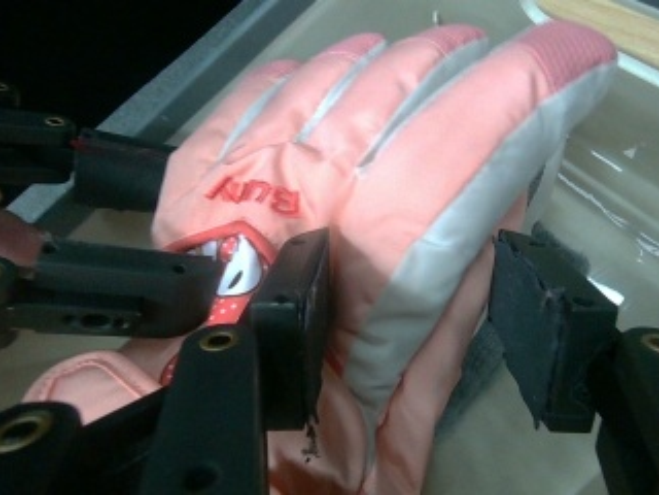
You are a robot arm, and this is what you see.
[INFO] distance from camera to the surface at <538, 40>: 9.1 centimeters
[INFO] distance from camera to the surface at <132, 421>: 6.4 centimeters
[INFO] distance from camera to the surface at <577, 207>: 17.7 centimeters
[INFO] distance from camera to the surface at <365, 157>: 9.6 centimeters
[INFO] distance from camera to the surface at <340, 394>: 9.7 centimeters
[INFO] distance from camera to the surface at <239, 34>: 17.0 centimeters
